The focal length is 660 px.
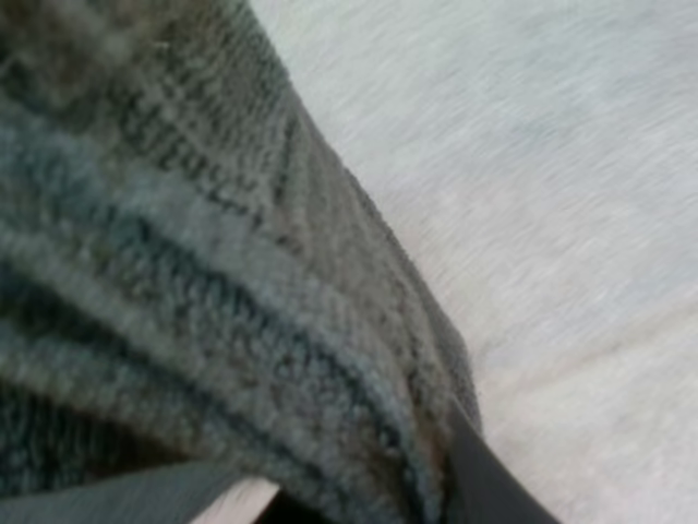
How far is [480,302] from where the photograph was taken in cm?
27.9

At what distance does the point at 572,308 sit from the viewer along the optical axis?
0.291 meters

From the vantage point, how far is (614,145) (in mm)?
282

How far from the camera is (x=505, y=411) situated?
0.293 m

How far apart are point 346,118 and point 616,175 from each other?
12.1 cm

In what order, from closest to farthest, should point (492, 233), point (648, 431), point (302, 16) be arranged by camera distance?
point (302, 16), point (492, 233), point (648, 431)

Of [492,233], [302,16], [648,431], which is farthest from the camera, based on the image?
[648,431]

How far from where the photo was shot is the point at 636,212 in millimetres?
291

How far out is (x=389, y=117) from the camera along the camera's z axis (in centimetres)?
25.4

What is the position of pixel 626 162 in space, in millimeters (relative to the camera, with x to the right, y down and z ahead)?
(112, -48, 285)

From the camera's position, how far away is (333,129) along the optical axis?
0.818 ft

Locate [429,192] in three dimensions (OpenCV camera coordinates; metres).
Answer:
(0.026, -0.032, 0.264)

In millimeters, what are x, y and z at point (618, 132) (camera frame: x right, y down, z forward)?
(107, -59, 281)

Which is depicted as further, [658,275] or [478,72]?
[658,275]

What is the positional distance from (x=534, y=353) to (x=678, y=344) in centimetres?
7.4

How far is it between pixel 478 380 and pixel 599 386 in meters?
0.060

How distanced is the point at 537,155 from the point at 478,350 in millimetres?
85

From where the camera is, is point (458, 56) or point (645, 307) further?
point (645, 307)

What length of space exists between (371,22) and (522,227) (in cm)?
10.2

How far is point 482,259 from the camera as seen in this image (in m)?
0.276

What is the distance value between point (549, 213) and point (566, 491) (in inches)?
5.16

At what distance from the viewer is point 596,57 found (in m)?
0.272

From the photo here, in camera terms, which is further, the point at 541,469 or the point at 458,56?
the point at 541,469
